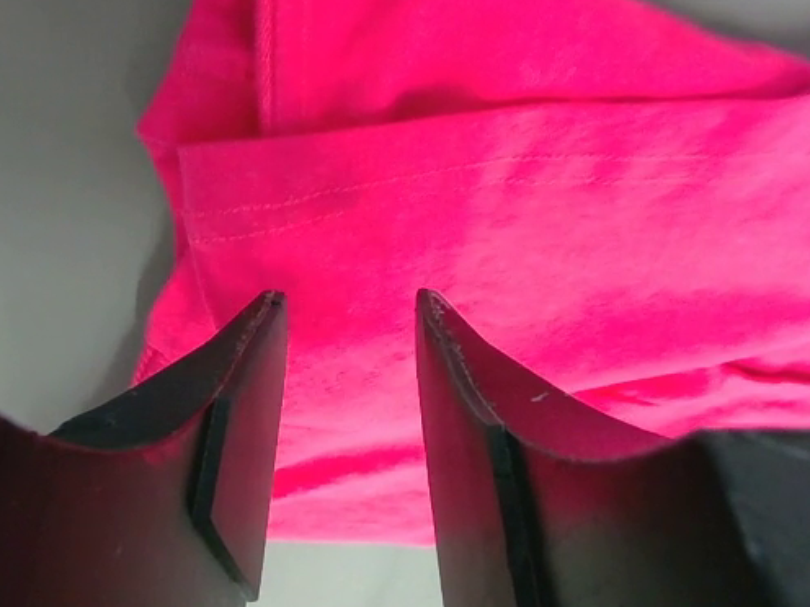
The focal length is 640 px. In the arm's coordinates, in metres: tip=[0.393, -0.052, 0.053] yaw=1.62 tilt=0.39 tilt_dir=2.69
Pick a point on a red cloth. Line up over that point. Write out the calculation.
Red cloth: at (404, 105)
Where the gripper would land: (338, 272)
Gap right in the picture ~ 0.016 m
Gap up in the picture ~ 0.042 m
Picture right, in the arm's axes = (cos(yaw), sin(yaw)) = (cos(1.62), sin(1.62)) = (-0.049, 0.999)
Picture up, in the arm's axes = (-sin(yaw), cos(yaw)) = (-0.999, -0.049)
Move = gap right * picture right + gap up * picture up = 0.016 * (-0.049, 0.999) + 0.042 * (-0.999, -0.049) = (-0.043, 0.014) m
New position = tip + move = (0.393, -0.052) + (-0.043, 0.014) = (0.350, -0.038) m
Length of the move = sqrt((-0.043)**2 + 0.014**2) = 0.045 m
Lined up already (within 0.02 m)? 0.045 >= 0.02, so no
